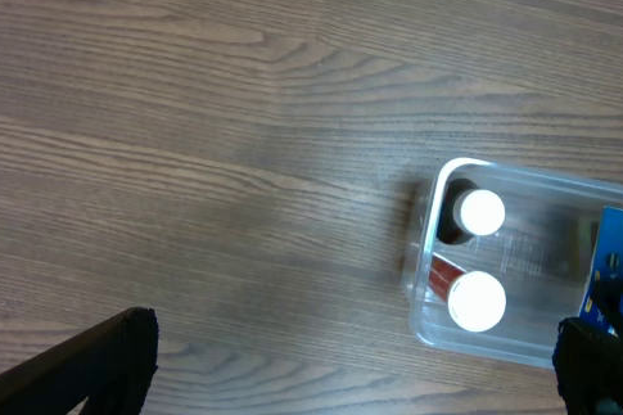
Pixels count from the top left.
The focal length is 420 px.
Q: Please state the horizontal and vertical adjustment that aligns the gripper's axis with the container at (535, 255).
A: 169 mm to the right / 159 mm down
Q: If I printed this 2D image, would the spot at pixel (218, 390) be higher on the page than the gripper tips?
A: no
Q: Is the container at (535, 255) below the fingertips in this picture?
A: no
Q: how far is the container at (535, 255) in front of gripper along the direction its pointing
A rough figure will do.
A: 251 mm
